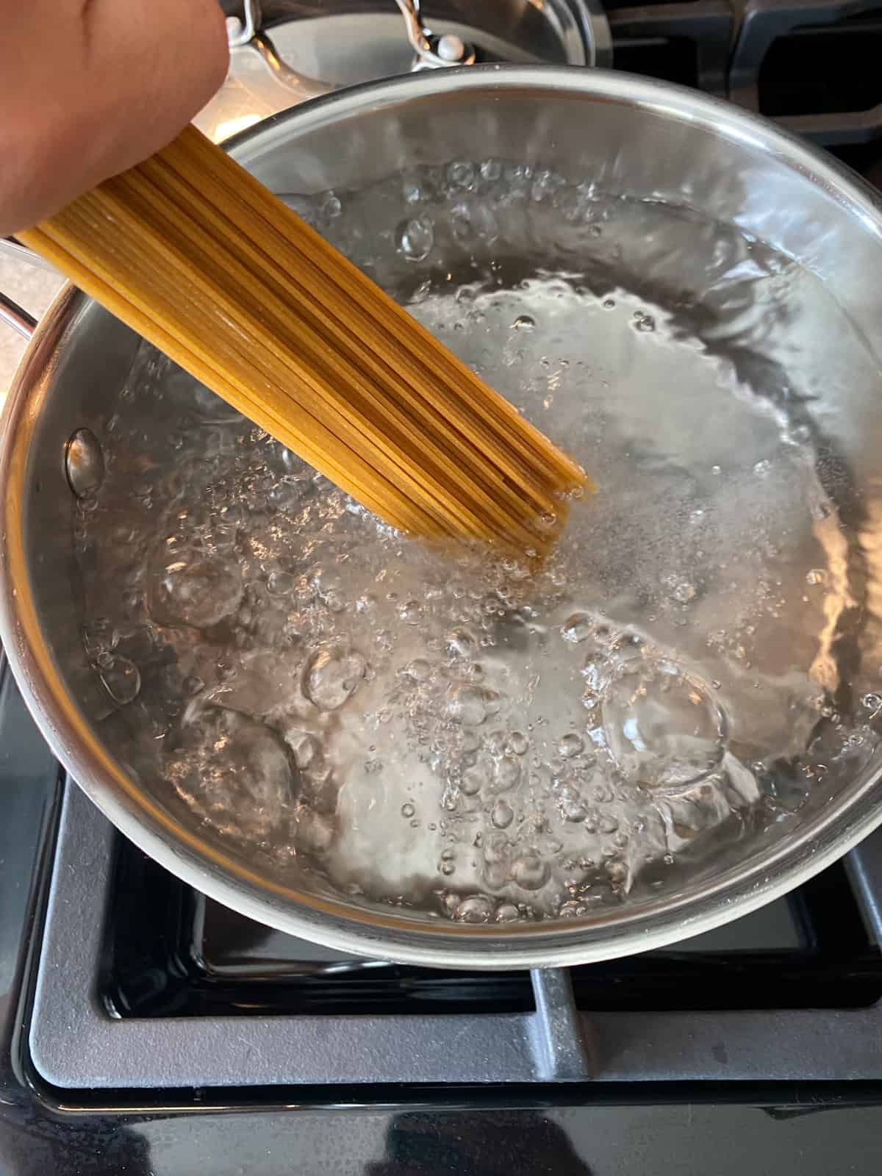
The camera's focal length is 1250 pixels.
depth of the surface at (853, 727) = 14 in.
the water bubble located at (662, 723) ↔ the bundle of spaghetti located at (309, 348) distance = 6 in.
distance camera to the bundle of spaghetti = 12 in.
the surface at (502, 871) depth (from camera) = 13 in.
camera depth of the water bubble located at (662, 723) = 14 in.
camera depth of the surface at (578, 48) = 16 in.
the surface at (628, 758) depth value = 14 in.
